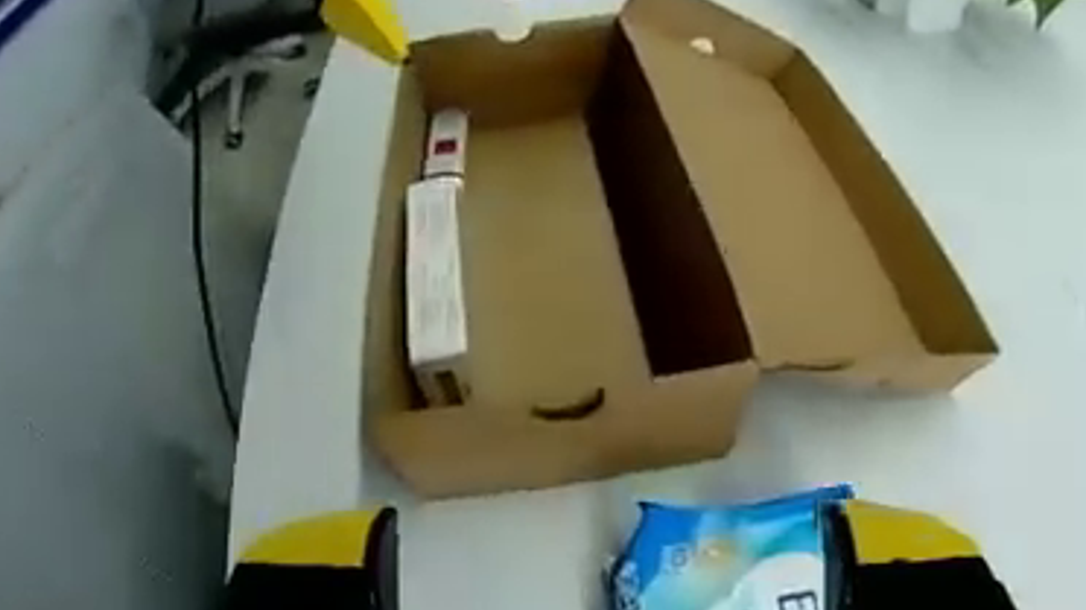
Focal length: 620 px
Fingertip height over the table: 0.160 m
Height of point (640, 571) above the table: 0.039 m
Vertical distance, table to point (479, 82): 0.051 m
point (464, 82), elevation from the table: 0.053 m
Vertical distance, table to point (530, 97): 0.033 m
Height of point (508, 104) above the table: 0.029 m
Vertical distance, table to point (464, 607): 0.000 m
